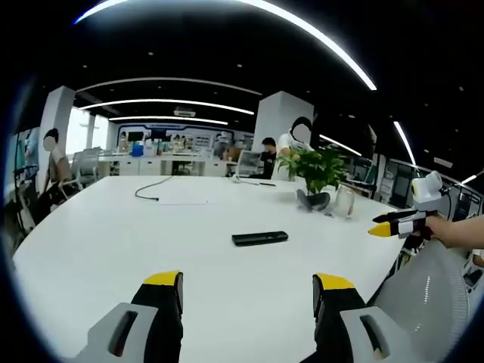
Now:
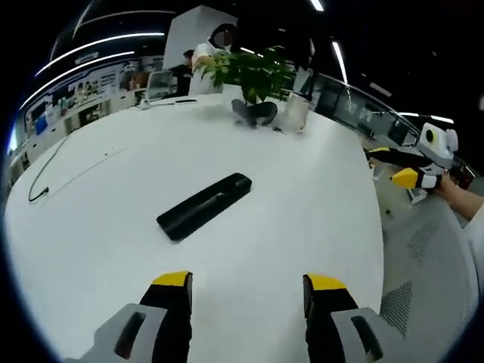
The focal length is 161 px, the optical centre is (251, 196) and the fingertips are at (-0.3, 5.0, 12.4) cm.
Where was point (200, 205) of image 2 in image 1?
[257, 238]
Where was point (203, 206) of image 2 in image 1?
[258, 239]
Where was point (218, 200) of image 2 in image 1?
[266, 239]
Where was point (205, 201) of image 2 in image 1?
[260, 237]
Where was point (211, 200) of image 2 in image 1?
[263, 238]
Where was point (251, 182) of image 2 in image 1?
[288, 237]
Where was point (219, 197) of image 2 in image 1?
[268, 238]
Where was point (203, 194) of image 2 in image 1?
[260, 234]
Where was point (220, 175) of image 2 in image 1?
[273, 231]
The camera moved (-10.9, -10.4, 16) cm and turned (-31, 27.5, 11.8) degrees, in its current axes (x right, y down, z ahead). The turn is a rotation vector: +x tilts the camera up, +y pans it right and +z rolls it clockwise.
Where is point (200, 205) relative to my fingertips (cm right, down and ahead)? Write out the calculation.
In image 1: (257, 238)
Lens distortion: small
Corrected for the turn = (257, 238) rotated by (31, -27.5, -11.8) degrees = (173, 154)
Shift in y = 154 - 205 = -51 px
Pixels from centre = 154 - 196 = -42 px
Depth = (focal length · move down - pixels from centre · move ahead) / shift = (161 · (-10.4) - (-42) · 16) / (-51) = (-1674.4 - (-672)) / (-51) = -1002.4 / (-51) = 19.7 cm
Right of the camera ≈ -6.5 cm
Down from the camera ≈ 1.1 cm
Offset = (right, down, depth) - fingertips = (-6.5, 1.1, 19.7) - (-0.3, 5.0, 12.4) = (-6.2, -3.9, 7.3) cm
Between the fingers? no
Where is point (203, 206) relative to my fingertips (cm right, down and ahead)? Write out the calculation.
In image 1: (258, 239)
Lens distortion: small
Corrected for the turn = (258, 239) rotated by (31, -27.5, -11.8) degrees = (174, 155)
Shift in y = 155 - 206 = -51 px
Pixels from centre = 155 - 196 = -41 px
Depth = (focal length · move down - pixels from centre · move ahead) / shift = (161 · (-10.4) - (-41) · 16) / (-51) = (-1674.4 - (-656)) / (-51) = -1018.4 / (-51) = 20.0 cm
Right of the camera ≈ -6.3 cm
Down from the camera ≈ 1.2 cm
Offset = (right, down, depth) - fingertips = (-6.3, 1.2, 20.0) - (-0.3, 5.0, 12.4) = (-6.0, -3.8, 7.6) cm
Between the fingers? no
